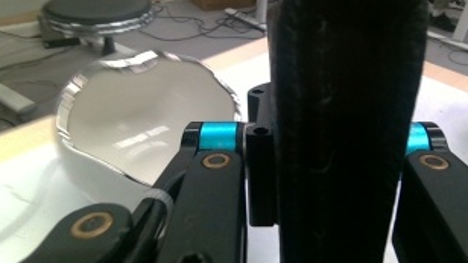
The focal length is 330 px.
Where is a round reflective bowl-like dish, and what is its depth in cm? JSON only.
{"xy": [140, 114], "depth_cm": 30.1}
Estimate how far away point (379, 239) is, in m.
0.072
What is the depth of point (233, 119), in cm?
27.0
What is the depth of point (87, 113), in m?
0.253
